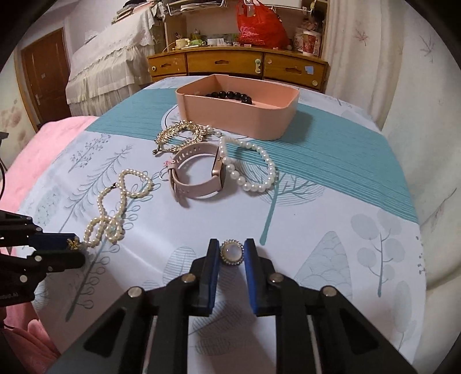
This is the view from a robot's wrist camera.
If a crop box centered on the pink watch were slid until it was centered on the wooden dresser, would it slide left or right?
right
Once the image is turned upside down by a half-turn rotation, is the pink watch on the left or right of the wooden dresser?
right
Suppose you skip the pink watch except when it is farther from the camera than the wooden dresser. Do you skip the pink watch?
yes
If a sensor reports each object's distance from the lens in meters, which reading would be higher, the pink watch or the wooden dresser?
the wooden dresser
